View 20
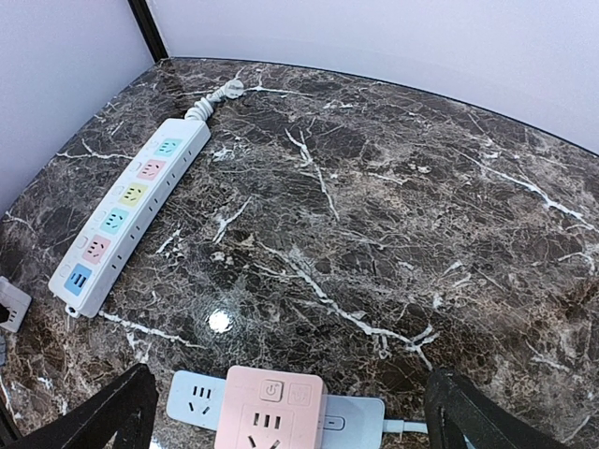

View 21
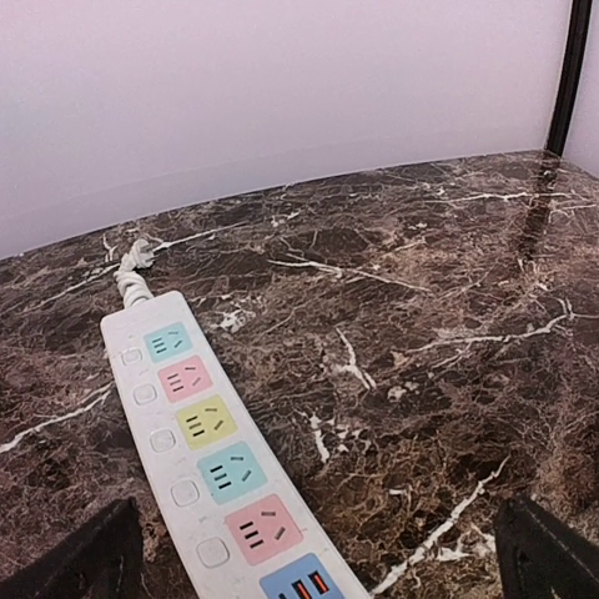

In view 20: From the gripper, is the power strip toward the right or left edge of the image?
left
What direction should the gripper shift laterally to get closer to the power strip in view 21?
left
